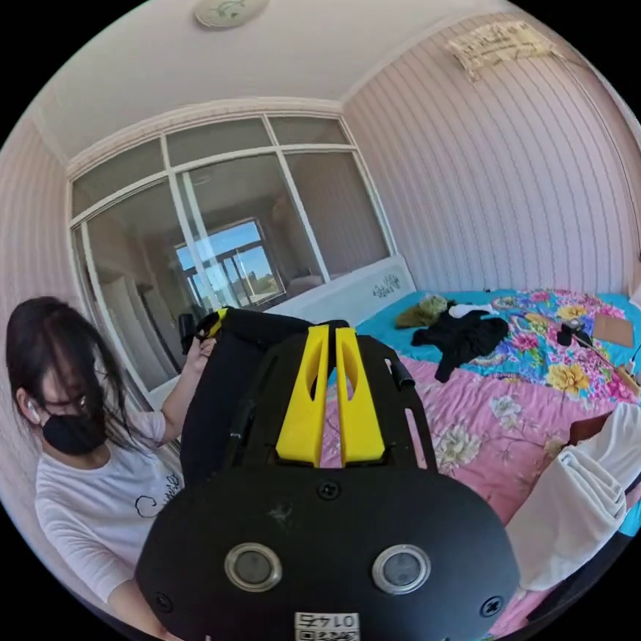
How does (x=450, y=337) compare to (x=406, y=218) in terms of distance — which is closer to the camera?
(x=450, y=337)

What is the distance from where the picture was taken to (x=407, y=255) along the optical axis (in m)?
2.37

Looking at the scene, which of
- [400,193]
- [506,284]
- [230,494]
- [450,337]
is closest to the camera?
[230,494]

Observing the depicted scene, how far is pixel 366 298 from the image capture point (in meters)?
2.15

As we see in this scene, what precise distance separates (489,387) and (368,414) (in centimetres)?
101.5

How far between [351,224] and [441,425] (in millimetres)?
2190

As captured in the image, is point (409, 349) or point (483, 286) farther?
point (483, 286)

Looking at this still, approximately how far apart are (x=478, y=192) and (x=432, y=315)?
1251 millimetres

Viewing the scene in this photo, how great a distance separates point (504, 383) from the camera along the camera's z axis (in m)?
0.69

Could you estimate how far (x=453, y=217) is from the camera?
1.67 m

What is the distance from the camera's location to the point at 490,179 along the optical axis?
46.34 inches

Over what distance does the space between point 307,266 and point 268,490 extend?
7.109 ft

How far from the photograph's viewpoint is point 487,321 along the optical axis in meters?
1.09

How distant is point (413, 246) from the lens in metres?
2.23

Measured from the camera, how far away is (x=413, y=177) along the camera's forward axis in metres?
1.78

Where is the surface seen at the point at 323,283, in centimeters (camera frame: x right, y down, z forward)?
(2.4, -37.1, 208.6)

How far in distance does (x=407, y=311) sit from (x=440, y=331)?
0.51m

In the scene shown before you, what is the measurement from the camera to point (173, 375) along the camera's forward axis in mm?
1514

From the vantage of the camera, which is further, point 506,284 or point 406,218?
point 406,218

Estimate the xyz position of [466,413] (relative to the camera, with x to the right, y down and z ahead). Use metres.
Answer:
(0.592, 0.377, 0.666)

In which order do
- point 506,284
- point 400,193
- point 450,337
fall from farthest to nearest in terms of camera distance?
1. point 400,193
2. point 506,284
3. point 450,337

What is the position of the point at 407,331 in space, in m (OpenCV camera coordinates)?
(0.699, 0.089, 1.585)

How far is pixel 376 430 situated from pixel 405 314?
1.86m
